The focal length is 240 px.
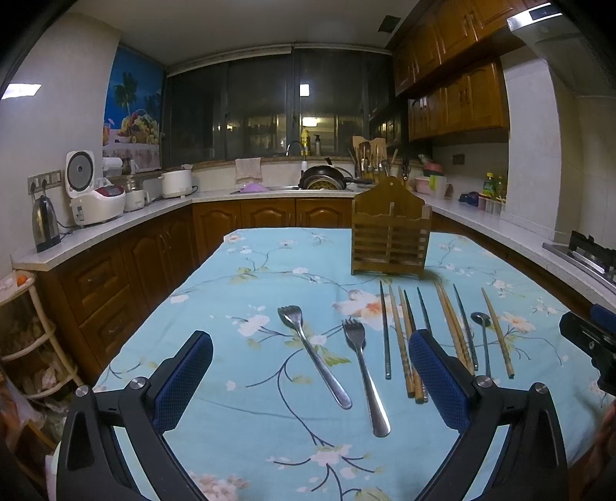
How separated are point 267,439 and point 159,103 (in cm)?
265.6

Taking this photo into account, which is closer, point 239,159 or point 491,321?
point 491,321

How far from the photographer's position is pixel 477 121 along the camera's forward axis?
0.863m

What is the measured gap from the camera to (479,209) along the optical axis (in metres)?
1.082

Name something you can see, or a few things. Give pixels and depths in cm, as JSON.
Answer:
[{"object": "holder", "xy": [389, 239], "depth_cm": 41.1}]

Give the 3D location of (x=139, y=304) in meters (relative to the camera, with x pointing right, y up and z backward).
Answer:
(-0.812, -0.191, -0.903)

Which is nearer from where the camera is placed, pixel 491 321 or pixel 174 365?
pixel 174 365

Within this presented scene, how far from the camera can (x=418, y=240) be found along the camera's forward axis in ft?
1.322

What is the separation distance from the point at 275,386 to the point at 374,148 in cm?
181.7

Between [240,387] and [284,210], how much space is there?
51.81 inches

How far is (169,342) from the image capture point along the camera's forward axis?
0.824 ft

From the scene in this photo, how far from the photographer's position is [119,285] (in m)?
0.768

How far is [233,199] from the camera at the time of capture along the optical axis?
55.23 inches

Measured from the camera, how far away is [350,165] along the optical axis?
176.7 centimetres

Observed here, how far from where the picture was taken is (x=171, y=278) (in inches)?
47.61

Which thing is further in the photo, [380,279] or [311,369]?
[380,279]

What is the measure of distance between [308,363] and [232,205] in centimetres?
136.2

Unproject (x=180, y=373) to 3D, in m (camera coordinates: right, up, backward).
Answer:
(-0.046, -0.039, -0.069)
